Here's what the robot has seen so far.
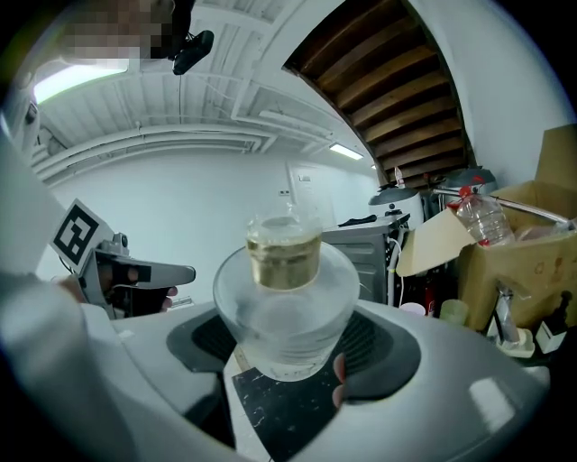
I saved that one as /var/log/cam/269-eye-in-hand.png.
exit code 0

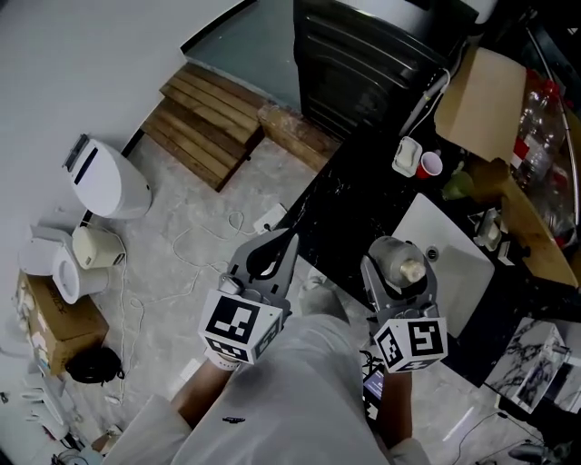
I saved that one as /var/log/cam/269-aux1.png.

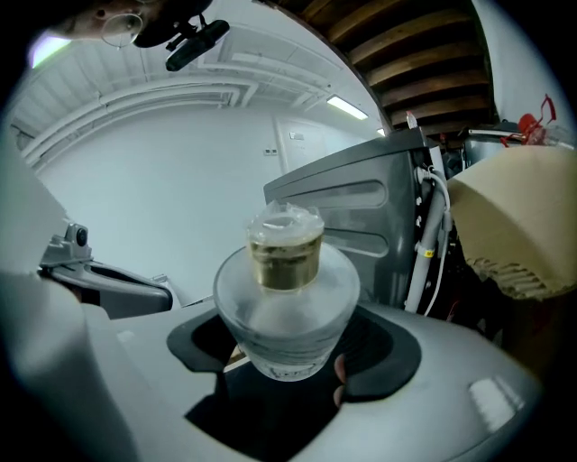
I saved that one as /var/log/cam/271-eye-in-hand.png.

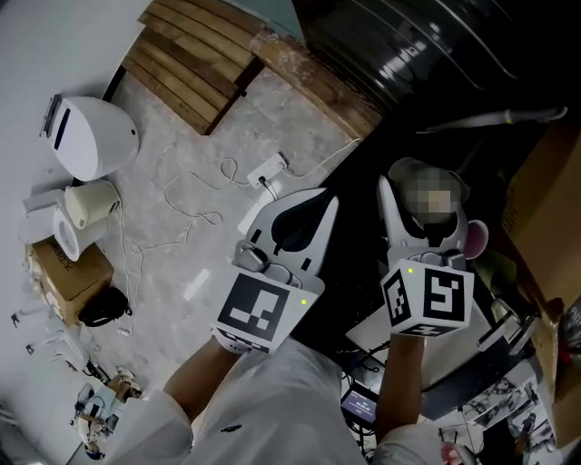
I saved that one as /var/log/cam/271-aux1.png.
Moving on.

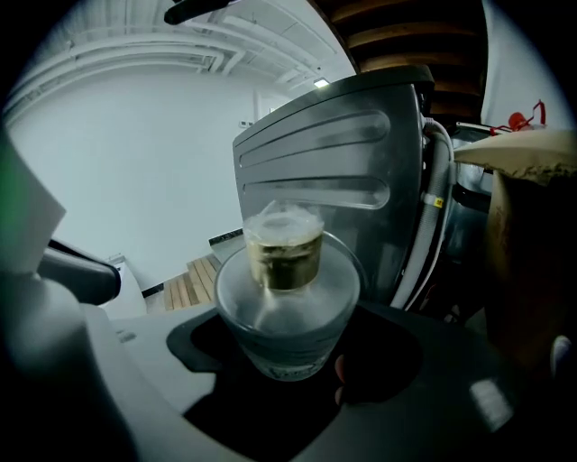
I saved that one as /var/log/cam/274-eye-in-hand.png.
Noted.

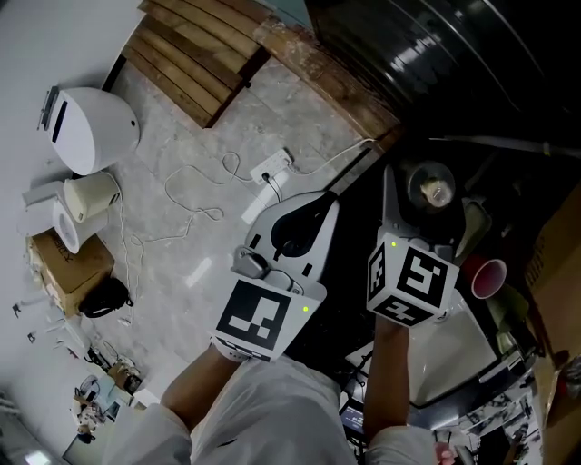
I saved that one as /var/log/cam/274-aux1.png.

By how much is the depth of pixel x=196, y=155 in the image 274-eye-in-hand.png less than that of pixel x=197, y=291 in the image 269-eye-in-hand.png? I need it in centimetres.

24 centimeters

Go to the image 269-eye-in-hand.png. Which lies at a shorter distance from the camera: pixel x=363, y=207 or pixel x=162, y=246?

pixel x=162, y=246

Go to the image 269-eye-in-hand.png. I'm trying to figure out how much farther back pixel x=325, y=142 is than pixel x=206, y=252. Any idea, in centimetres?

68 centimeters

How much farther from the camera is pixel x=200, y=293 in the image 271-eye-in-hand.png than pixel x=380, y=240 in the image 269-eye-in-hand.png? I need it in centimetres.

102 centimeters

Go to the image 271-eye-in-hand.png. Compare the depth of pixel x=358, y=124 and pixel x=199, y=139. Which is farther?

pixel x=358, y=124

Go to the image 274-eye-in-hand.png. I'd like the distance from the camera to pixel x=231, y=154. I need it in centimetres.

154 centimeters

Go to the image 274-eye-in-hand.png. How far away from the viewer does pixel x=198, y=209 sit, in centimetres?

143 centimeters

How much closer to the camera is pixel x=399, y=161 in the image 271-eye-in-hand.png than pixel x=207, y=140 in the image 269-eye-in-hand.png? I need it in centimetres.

141 centimeters

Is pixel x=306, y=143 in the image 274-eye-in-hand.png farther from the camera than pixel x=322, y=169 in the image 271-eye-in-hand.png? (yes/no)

no

